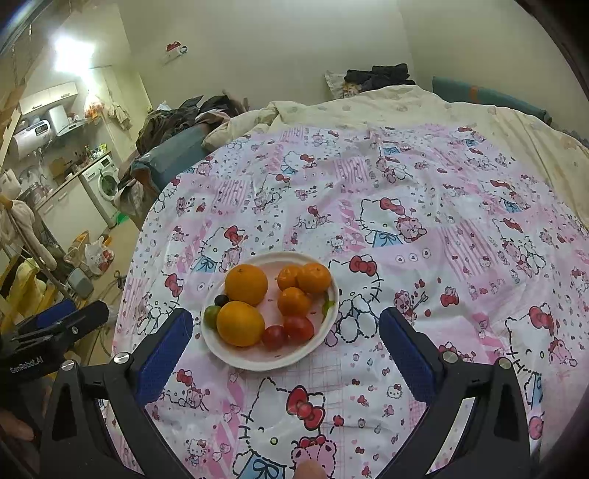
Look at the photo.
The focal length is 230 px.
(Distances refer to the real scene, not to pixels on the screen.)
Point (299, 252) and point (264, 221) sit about 12.5 centimetres from each other.
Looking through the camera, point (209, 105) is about 113.6 centimetres away.
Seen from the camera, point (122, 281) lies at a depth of 126.8 centimetres.
